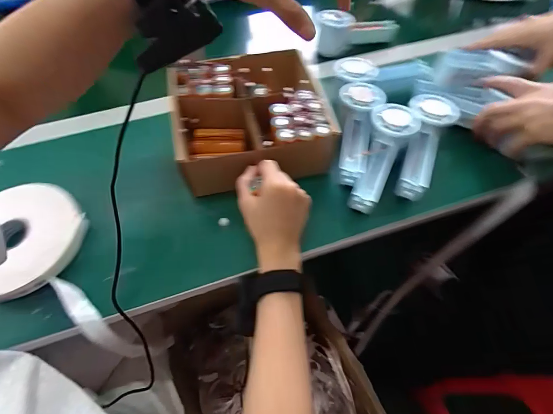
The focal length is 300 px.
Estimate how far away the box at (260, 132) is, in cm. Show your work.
Opposite edges: (171, 134), (333, 109)
Real span ~ 22.9 cm
Span in pixels = sqrt((333 - 171)**2 + (134 - 109)**2) = 164 px
Distance = focal length * real span / span in pixels = 300 * 22.9 / 164 = 41.9 cm
